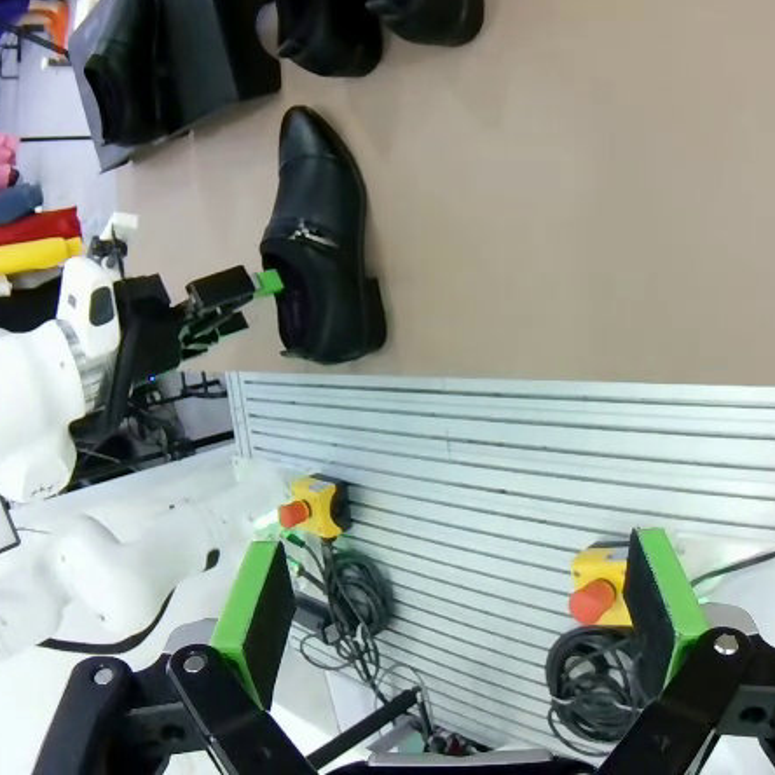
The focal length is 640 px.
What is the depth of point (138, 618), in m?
0.777
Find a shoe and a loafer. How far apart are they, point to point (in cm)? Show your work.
Shoe: at (330, 304), depth ≈ 58.1 cm
Loafer: at (330, 34), depth ≈ 50.6 cm
Offset in the image plane ≈ 23.9 cm
Depth offset = 58.1 − 50.6 = 7.5 cm
Straight-line distance = √(offset in the image plane² + depth offset²) = √(23.9² + 7.5²) = 25.0 cm
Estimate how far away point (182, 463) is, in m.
1.293
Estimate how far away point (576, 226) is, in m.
0.478
